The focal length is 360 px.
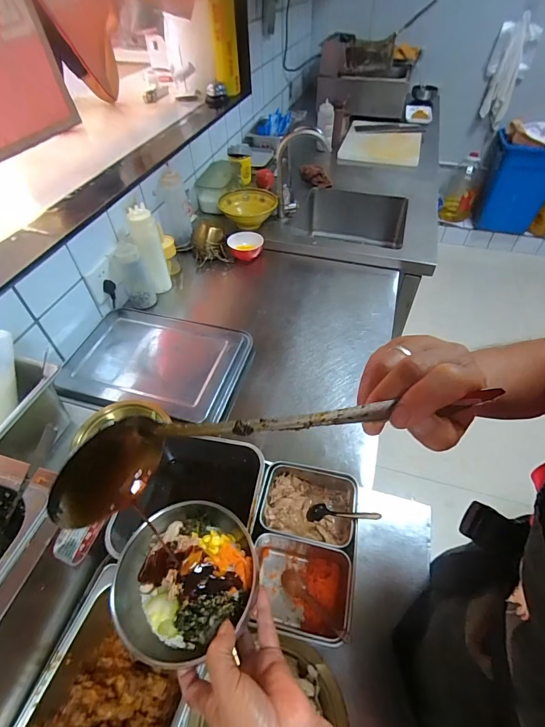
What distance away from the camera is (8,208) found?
1328mm

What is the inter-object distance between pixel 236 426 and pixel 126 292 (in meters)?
0.826

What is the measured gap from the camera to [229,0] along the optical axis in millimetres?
1146

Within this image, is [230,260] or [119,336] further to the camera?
[230,260]

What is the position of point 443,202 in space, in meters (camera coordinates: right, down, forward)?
(1.099, -1.035, 2.342)

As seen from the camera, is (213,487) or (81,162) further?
(81,162)

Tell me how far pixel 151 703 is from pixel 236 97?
1776 mm

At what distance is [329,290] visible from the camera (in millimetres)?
1009

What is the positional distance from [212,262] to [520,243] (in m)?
2.176

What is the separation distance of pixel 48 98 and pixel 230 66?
1008 mm

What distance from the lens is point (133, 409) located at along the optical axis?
689mm

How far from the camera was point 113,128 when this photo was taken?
129.0 centimetres

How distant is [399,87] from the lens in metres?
1.824

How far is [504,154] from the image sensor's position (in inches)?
75.47

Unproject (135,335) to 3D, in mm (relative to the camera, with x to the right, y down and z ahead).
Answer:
(-320, -65, 850)

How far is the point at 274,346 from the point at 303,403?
181mm

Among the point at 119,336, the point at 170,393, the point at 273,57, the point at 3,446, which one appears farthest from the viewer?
the point at 273,57

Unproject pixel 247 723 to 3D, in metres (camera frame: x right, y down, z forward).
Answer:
(-0.017, 0.256, 0.259)

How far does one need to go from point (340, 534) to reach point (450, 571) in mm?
175

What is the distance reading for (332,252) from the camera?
3.596 ft

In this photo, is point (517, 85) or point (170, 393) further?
point (517, 85)

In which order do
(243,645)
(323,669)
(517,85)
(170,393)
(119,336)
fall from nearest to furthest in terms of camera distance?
(243,645) → (323,669) → (170,393) → (119,336) → (517,85)

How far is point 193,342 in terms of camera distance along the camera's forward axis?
0.824 meters
